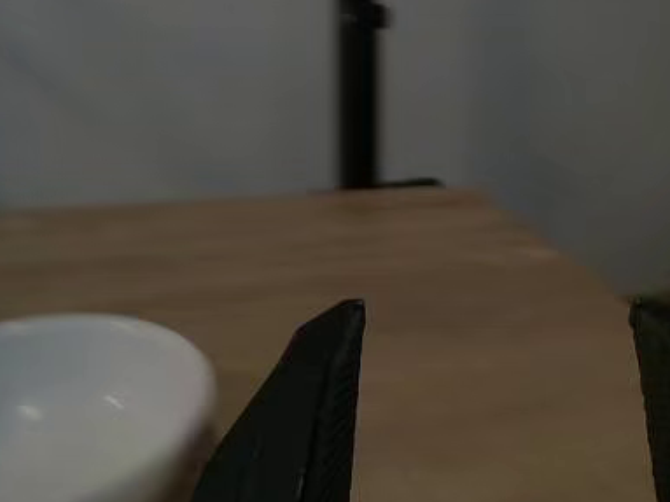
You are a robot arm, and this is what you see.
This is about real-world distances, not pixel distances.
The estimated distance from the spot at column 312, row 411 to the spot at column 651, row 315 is 5.1cm.
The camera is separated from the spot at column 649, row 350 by 9.5cm.
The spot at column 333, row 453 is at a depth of 8.2cm.
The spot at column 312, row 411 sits 7.6cm from the camera.
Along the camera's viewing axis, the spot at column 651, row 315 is 9.5cm out.
